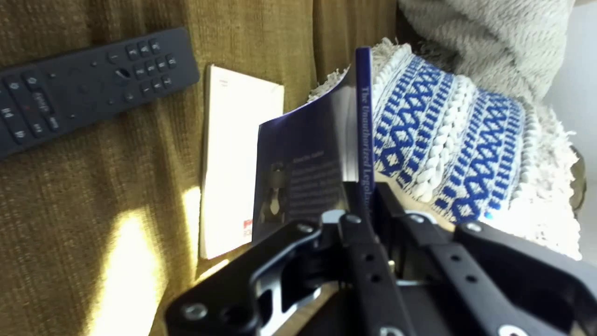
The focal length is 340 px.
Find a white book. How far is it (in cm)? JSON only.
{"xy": [245, 98], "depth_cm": 37.4}
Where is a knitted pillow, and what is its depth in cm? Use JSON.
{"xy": [475, 157], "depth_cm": 51.2}
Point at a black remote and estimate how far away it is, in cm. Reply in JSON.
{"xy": [69, 90], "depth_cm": 21.2}
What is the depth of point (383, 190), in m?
0.15
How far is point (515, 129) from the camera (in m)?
0.58
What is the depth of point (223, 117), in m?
0.35
